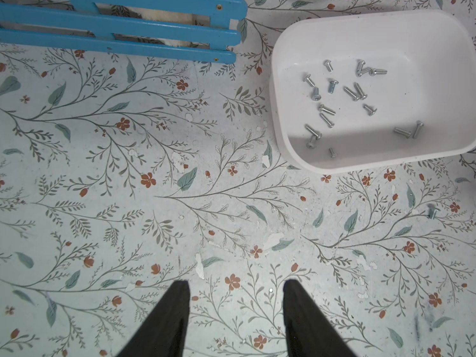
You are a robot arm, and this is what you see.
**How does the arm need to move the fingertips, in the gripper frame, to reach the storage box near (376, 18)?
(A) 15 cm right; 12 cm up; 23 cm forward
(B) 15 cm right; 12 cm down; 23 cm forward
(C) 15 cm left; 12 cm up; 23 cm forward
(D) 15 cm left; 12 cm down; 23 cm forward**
(A)

